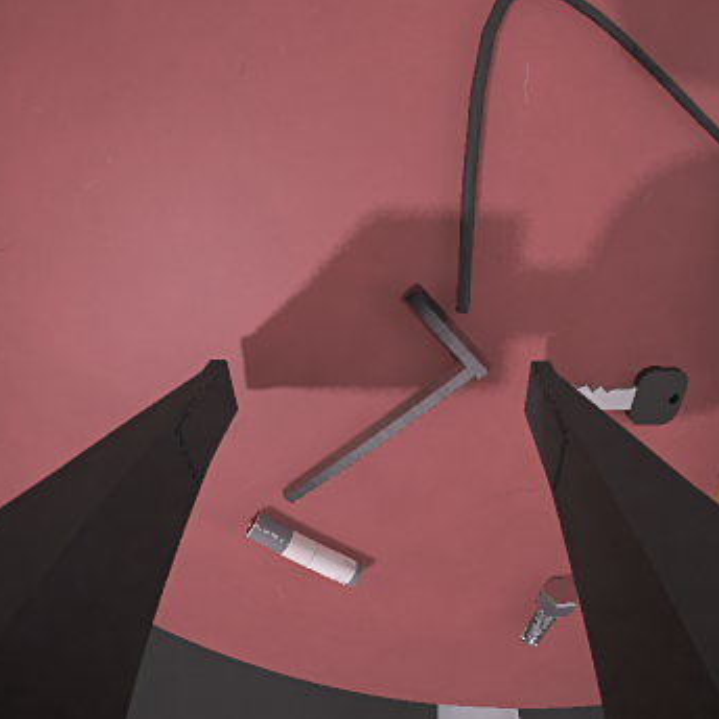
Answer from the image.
how far is the key at (642,396) off the gripper line vertically in the hand cam
Answer in cm. Roughly is fine.
1 centimeter down.
The battery, left of the hand or right of it?
1: left
2: right
1
Move the jaws to point at the hex key at (414,404): how far each way? Answer in cm. Roughly is fine.
1 centimeter to the right, then 1 centimeter down.
Give the vertical distance between the gripper's pointing direction and the battery in the hand-mounted camera view.
1: 7 centimeters up
2: 7 centimeters down
2
Nearest to the fingers out of the bolt at (550,605) and the point at (176,95)?
1: the point at (176,95)
2: the bolt at (550,605)
1
